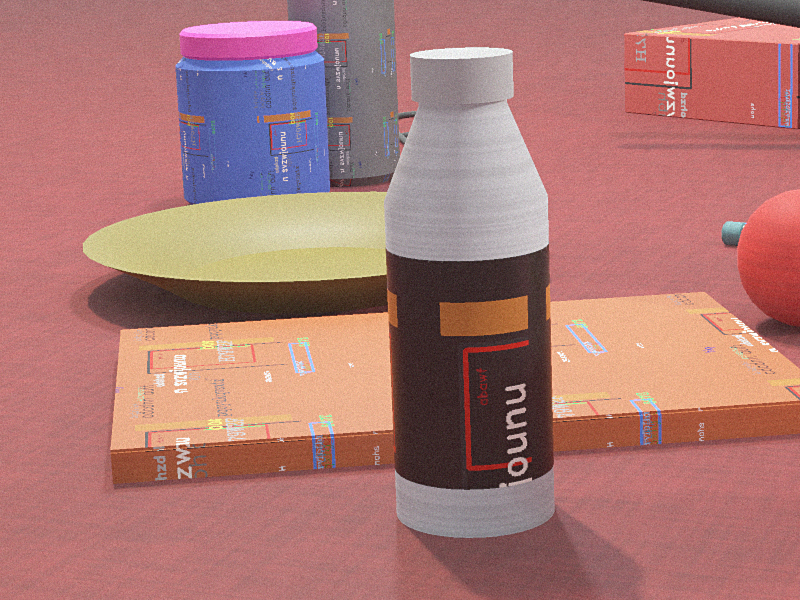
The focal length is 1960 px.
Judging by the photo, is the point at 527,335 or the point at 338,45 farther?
the point at 338,45

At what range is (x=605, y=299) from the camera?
822mm

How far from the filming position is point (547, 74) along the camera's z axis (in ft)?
5.611

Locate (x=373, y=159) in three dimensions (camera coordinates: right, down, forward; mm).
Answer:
(-16, -85, 1181)

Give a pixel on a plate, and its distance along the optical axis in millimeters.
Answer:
(258, 252), 982 millimeters

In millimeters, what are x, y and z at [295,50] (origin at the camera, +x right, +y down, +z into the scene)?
(-58, -140, 1095)

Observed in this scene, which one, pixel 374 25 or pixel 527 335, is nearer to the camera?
pixel 527 335

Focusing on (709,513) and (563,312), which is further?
(563,312)

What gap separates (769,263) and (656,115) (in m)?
0.660

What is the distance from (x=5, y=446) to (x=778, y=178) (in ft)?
1.983

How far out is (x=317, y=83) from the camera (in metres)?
1.109

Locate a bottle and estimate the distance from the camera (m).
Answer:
(469,306), 0.564 m

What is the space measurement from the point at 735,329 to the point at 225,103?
0.414 m

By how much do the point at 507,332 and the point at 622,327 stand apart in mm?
214

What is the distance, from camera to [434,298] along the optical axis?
566mm

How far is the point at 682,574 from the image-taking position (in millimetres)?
545

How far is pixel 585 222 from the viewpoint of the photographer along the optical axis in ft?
3.436

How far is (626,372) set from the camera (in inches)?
27.91

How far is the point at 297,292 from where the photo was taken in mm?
839
